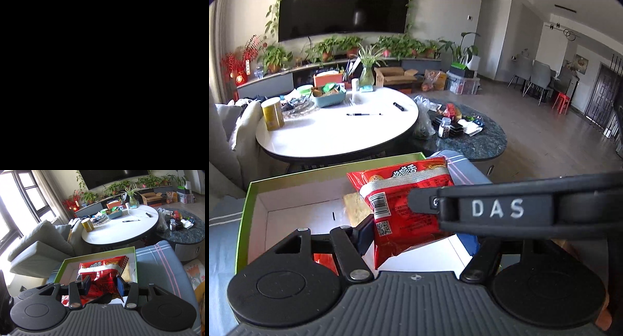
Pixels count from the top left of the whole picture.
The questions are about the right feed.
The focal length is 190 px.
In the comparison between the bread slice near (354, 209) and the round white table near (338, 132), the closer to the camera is the bread slice.
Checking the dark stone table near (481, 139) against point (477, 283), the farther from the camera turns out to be the dark stone table near (481, 139).
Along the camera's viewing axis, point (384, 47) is 203.1cm out.
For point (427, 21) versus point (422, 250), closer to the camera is point (422, 250).
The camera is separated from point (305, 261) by 6.0cm.
